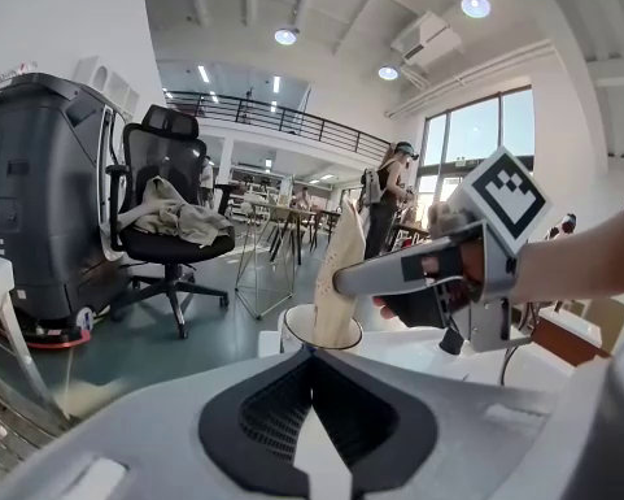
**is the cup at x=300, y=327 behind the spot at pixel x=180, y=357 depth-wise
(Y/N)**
N

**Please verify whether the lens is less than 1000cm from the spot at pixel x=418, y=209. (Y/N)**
Y

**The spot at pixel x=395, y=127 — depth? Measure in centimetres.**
614.3cm

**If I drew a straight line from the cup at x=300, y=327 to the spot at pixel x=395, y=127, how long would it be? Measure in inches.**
317.1in

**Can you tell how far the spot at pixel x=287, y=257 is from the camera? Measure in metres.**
2.644m

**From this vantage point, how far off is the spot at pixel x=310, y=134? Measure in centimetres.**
562.7cm

